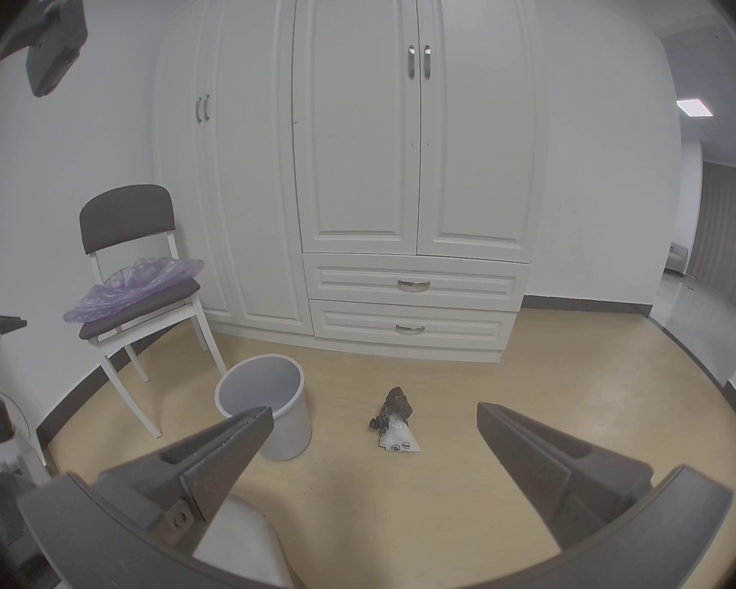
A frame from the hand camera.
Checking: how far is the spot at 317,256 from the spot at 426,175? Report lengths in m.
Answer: 0.445 m
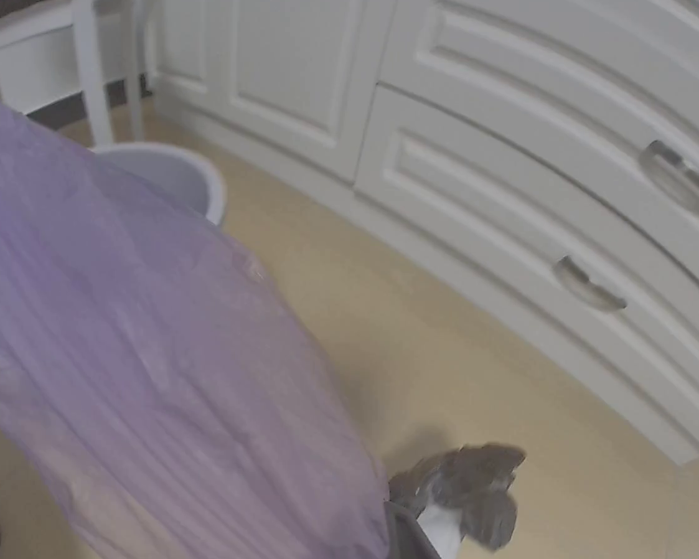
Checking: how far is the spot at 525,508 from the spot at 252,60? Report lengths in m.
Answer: 0.849 m
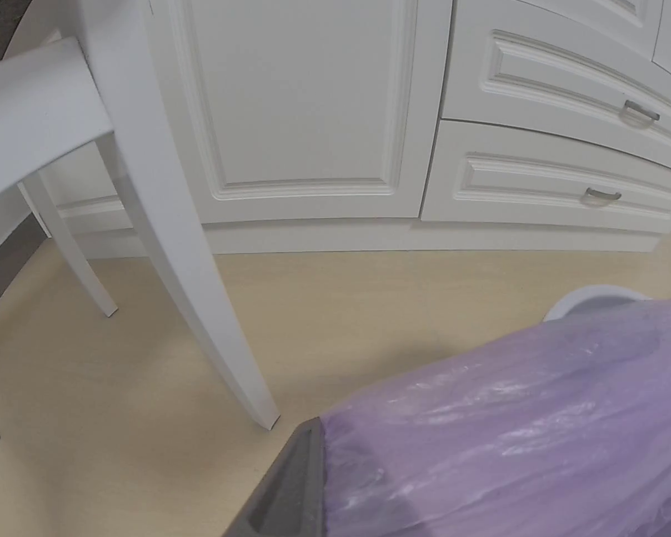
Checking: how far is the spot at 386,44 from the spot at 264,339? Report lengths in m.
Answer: 0.444 m
